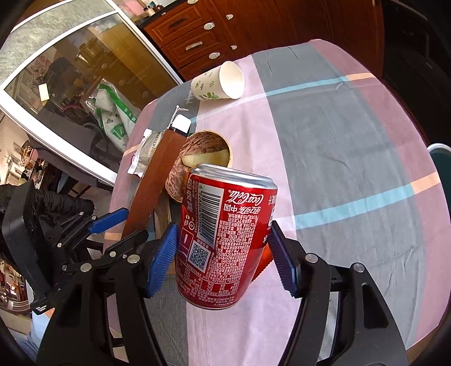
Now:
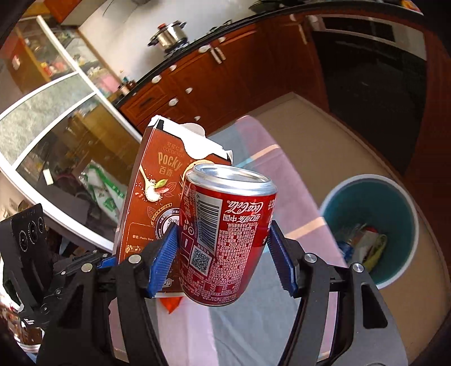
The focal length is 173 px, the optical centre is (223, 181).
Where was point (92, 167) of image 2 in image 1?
[102, 87]
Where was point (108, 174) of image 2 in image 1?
[121, 95]
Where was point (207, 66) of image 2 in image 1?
out of view
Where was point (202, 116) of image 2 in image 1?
[241, 46]
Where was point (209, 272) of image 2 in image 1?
moved
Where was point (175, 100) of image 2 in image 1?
[212, 24]
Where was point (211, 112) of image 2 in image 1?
[252, 43]
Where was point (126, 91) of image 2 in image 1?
[153, 13]
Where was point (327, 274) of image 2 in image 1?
on the gripper
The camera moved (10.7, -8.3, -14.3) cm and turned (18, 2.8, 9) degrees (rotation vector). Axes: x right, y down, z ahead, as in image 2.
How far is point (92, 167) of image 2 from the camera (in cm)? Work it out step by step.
Same point in image 1: (102, 87)
Lens distortion: too large to triangulate
Estimated depth ≈ 85.4 cm
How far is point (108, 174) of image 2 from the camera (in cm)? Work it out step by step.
Same point in image 1: (121, 95)
Lens distortion: too large to triangulate
Estimated depth ≈ 93.7 cm
